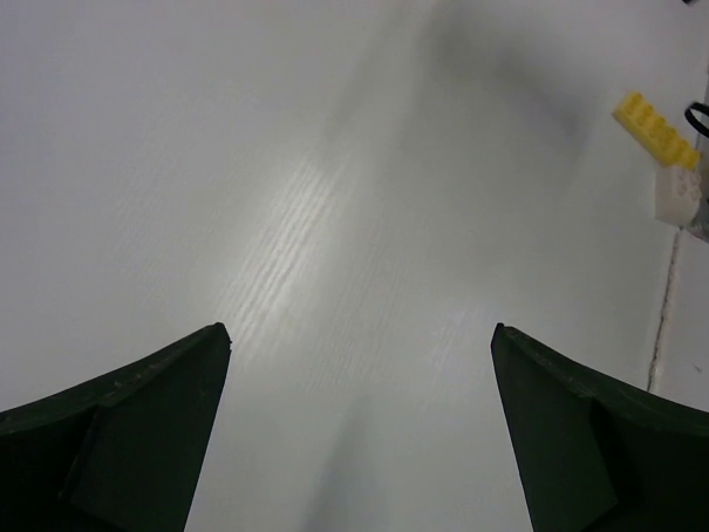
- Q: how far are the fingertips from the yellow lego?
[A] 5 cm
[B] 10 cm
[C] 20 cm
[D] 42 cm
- D
